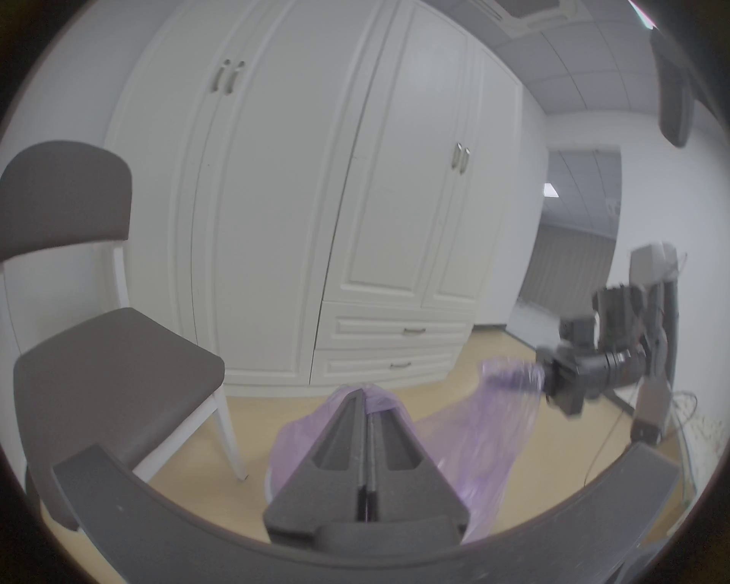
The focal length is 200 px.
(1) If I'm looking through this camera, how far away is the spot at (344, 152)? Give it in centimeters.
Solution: 48.2 centimeters
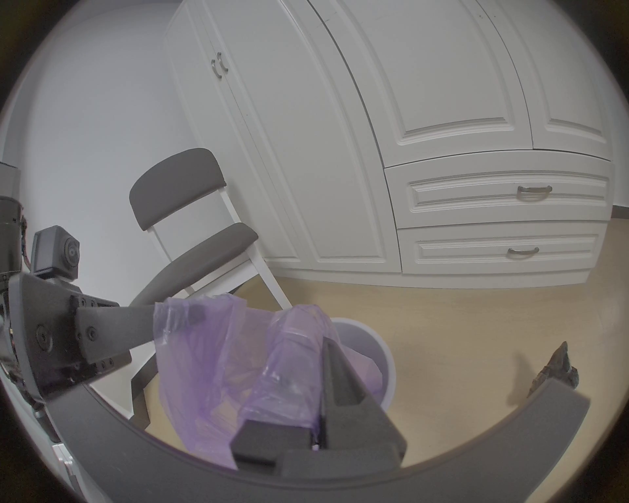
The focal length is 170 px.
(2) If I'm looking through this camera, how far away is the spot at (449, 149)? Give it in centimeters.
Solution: 28.8 centimeters
